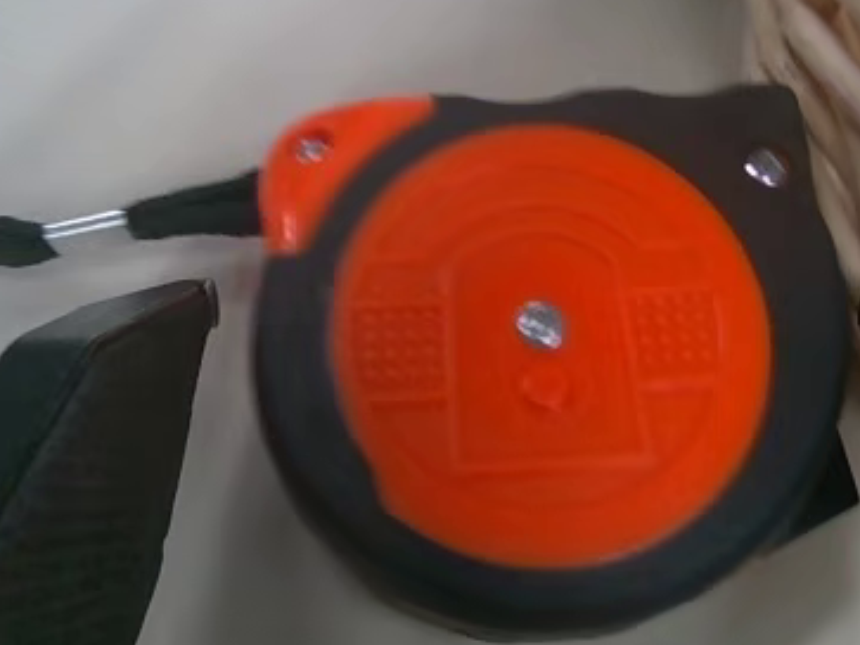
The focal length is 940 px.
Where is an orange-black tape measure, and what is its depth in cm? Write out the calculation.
Pixel: (550, 326)
Endpoints: (257, 374), (847, 353)
Apparent size = √((847 - 257)² + (374 - 353)²) = 590 px
Actual size ≈ 5.4 cm
Distance from the camera = focal length · actual size / apparent size = 940 · 5.4 / 590 = 8.6 cm
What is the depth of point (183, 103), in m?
0.137
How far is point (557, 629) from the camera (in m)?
0.083
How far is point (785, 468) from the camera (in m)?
0.088
